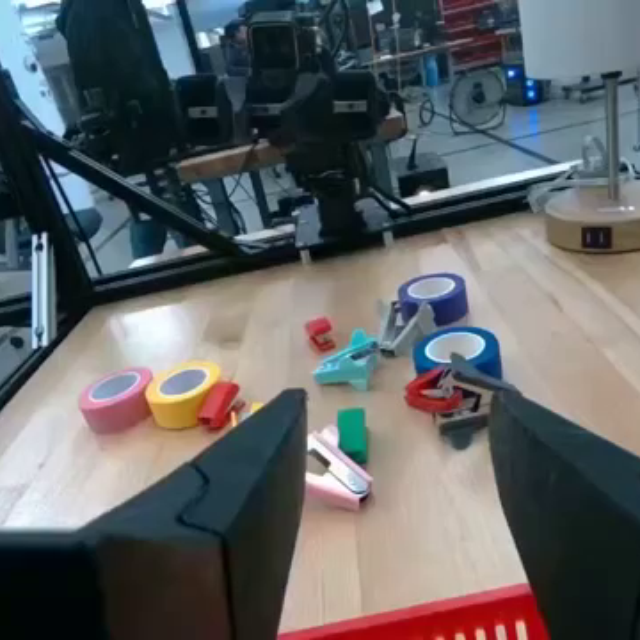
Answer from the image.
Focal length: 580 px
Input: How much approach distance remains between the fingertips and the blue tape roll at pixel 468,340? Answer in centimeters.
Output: 27.5 centimeters
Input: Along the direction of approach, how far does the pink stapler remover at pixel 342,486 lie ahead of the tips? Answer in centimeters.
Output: 17.8 centimeters
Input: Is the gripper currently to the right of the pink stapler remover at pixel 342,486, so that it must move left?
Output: yep
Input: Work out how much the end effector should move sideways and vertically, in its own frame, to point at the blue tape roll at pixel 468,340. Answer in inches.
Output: 2.8 inches to the right, 3.9 inches down
